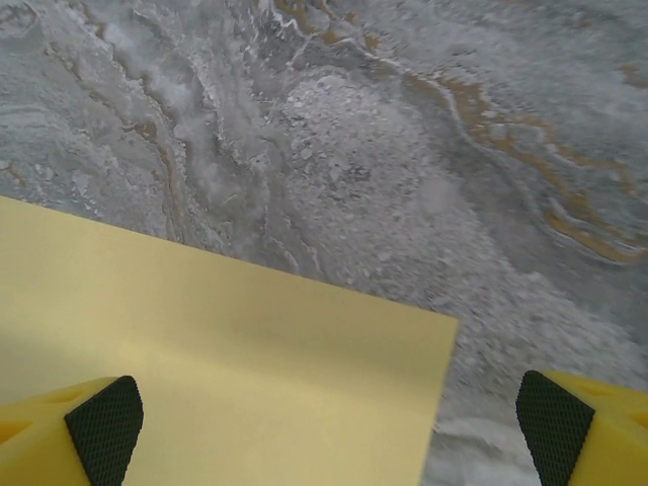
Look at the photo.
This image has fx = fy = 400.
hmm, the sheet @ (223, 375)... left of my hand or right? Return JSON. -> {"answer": "left"}
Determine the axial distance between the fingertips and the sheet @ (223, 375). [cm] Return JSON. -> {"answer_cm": 3.6}
